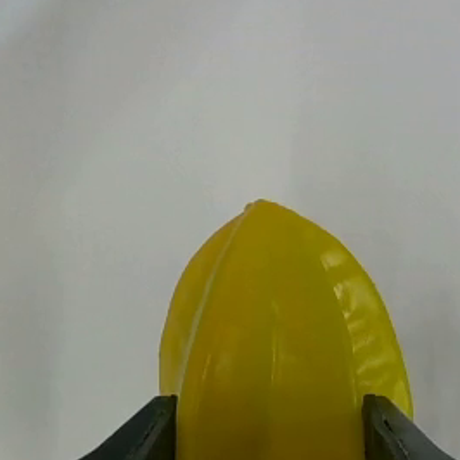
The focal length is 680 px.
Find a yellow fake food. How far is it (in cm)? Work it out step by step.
Location: (279, 336)
Opposite edges: (179, 424), (410, 402)
Apparent span = sqrt((410 - 179)**2 + (424 - 402)**2) = 232 px
True span ~ 4.9 cm
Distance from the camera = focal length * true span / apparent span = 680 * 4.9 / 232 = 14.4 cm
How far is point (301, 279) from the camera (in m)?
0.138
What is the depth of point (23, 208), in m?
0.331
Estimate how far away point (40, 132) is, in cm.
33.9
